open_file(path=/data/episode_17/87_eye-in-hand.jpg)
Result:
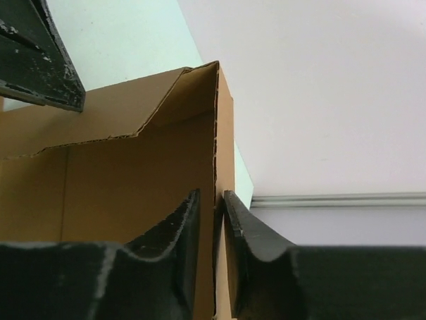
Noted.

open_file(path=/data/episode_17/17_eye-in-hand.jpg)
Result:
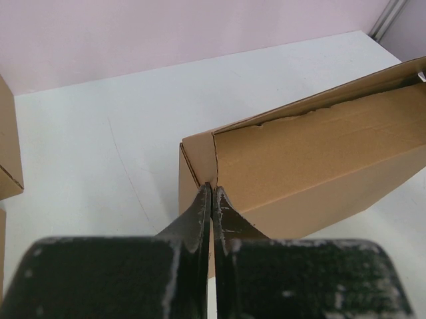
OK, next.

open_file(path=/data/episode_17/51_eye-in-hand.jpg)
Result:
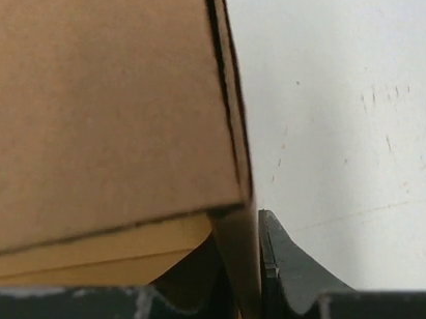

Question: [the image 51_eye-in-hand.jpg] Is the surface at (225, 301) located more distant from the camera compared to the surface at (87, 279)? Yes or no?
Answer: no

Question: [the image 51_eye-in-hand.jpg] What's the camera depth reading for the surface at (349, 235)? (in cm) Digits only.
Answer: 21.7

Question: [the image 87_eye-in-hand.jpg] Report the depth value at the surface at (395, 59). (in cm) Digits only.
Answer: 48.1

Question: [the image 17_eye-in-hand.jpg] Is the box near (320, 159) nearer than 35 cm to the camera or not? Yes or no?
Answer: yes

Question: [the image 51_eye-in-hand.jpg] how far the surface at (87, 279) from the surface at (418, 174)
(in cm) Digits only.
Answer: 19.0

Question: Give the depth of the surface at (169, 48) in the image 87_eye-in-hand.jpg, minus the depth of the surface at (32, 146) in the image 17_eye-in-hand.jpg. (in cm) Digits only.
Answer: 10.7

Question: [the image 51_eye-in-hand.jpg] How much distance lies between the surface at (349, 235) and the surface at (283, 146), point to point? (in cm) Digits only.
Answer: 6.3

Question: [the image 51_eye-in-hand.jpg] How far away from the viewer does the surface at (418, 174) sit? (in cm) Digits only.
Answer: 22.2

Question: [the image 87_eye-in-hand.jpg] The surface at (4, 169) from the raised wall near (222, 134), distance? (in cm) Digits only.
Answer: 20.3

